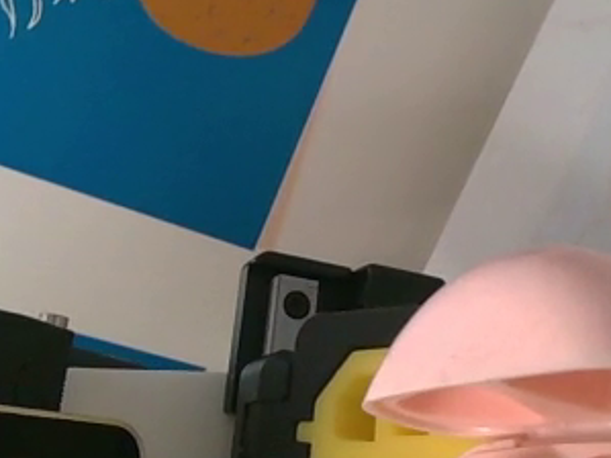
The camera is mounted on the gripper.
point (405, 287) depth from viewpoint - 17 centimetres
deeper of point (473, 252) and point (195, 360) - Point (195, 360)
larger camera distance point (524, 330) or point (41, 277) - Point (41, 277)
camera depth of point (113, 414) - 16 centimetres
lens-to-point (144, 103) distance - 68 centimetres
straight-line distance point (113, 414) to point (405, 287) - 6 centimetres
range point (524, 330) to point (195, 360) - 70 centimetres
